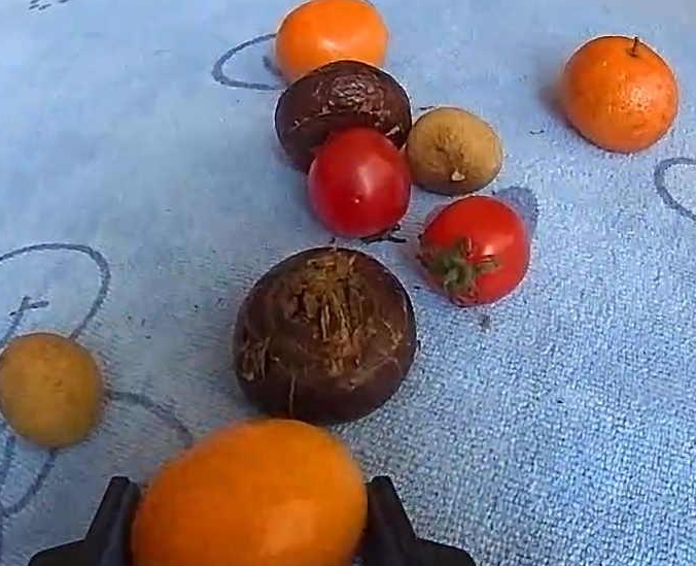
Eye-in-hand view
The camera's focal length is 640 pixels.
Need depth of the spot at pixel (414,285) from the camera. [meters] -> 0.165 m, roughly.
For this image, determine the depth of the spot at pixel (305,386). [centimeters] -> Looks like 12.9 cm.
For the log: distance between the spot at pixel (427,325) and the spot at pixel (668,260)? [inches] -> I get 2.9 in.
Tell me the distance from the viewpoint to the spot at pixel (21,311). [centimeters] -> Close to 16.9 cm.
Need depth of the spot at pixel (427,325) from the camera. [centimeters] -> I'd estimate 15.6 cm.
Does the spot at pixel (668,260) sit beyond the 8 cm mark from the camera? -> Yep.
